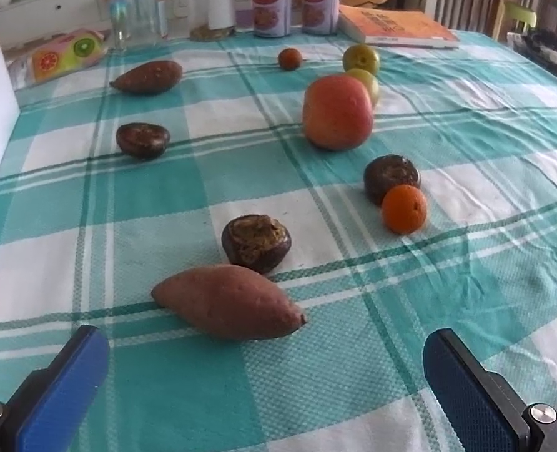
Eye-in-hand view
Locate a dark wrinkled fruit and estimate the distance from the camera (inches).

256,243, 9.1 inches

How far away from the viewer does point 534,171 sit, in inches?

Approximately 13.4 inches.

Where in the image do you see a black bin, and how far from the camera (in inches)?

I'd need a view that shows the black bin, and this one doesn't.

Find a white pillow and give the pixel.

The camera can't see the white pillow from here.

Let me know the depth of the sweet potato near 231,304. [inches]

7.5 inches.

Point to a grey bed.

This photo doesn't show any grey bed.

